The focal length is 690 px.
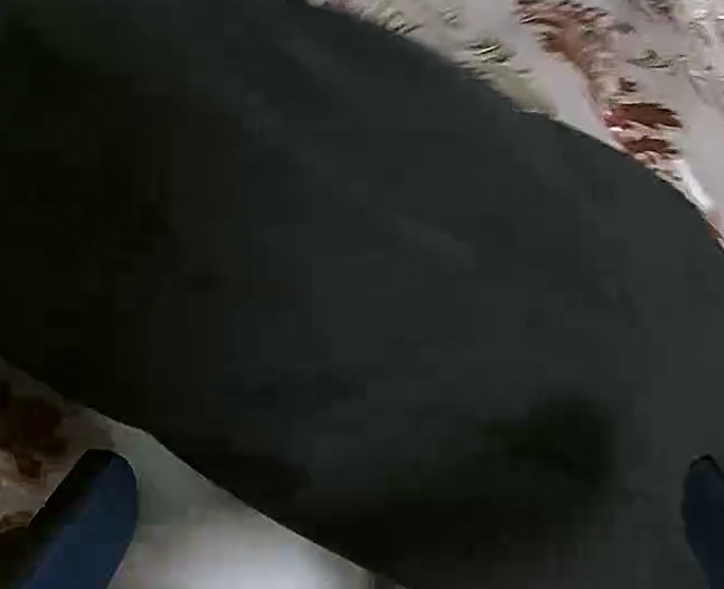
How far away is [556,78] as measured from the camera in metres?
0.293

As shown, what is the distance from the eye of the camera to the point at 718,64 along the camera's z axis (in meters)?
0.701

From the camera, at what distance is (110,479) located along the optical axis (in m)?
0.103

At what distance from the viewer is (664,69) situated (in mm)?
404

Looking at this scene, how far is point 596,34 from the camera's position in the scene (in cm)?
36.2
